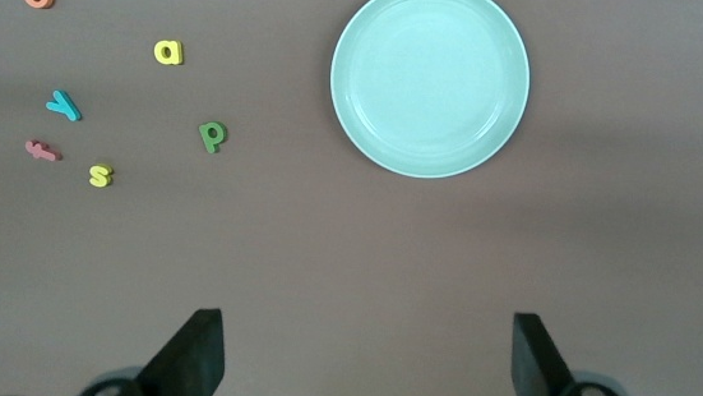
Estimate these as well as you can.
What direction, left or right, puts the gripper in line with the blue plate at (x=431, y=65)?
right
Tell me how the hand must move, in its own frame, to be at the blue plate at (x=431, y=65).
42 mm right, then 99 mm up, then 360 mm forward
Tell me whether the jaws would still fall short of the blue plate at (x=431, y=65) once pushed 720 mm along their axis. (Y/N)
N
